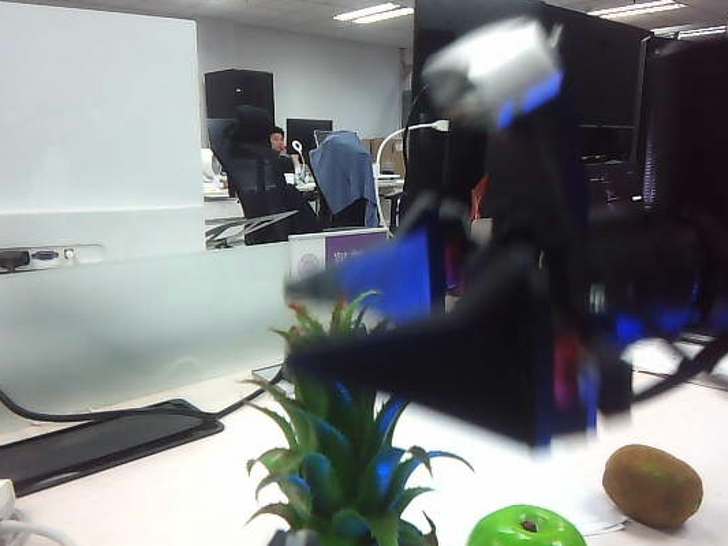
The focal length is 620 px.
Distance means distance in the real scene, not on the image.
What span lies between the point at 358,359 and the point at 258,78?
5.323 meters

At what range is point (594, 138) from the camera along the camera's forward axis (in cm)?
143.4

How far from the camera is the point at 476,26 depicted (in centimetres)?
119.7

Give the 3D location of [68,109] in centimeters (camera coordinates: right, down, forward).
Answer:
(-36.5, -20.2, 77.4)

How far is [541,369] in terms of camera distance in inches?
7.26

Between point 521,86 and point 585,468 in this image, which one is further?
point 585,468

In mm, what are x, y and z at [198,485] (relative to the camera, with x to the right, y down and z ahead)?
(-143, 184, 532)

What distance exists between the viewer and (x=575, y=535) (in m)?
0.356

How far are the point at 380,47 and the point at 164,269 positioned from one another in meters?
5.726

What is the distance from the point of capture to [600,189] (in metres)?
1.114

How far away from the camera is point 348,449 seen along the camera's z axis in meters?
0.230

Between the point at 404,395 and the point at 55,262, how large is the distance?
2.338ft

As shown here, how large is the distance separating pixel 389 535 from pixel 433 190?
40.71 inches

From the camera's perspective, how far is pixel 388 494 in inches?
9.36

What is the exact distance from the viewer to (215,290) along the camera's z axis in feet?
2.548

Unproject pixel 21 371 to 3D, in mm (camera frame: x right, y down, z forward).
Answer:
(-361, 105, 649)

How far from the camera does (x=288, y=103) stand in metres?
5.800

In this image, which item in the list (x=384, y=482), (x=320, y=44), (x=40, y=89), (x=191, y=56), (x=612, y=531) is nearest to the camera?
(x=384, y=482)

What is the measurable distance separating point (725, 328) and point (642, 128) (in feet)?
3.698

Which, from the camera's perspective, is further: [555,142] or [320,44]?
[320,44]

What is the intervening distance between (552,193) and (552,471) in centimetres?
40.5

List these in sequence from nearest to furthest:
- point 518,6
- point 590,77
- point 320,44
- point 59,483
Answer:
point 59,483 → point 518,6 → point 590,77 → point 320,44

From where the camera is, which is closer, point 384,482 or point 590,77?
point 384,482
